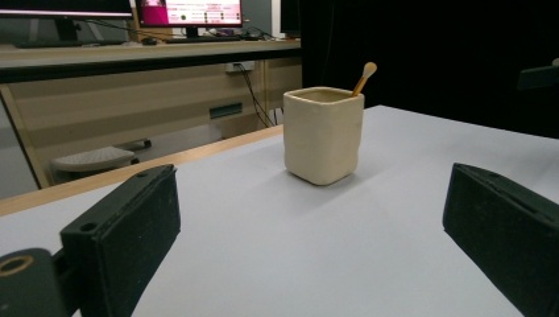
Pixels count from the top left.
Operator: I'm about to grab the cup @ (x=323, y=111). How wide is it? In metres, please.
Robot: Maybe 0.096 metres.
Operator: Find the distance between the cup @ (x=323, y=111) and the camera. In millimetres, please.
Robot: 315 millimetres from the camera.
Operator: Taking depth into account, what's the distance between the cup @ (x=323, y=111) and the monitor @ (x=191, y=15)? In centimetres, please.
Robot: Straight line: 167.5 centimetres.
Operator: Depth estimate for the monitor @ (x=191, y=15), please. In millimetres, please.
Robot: 1677 millimetres, roughly.
